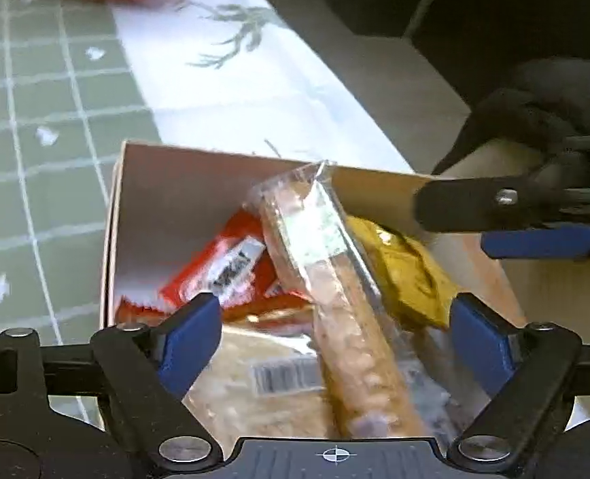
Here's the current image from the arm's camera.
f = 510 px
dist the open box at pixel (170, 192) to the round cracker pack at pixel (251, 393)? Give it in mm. ~122 millimeters
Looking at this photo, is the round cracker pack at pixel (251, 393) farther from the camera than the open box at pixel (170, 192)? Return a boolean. false
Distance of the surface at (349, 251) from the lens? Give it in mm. Close to 227 millimeters.
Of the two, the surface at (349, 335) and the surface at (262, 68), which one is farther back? the surface at (262, 68)
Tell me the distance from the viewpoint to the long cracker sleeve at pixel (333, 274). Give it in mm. I'd say 222 millimeters.
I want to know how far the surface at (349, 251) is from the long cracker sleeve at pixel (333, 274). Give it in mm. Straight line: 14 millimeters.
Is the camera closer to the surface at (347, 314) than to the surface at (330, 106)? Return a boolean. true
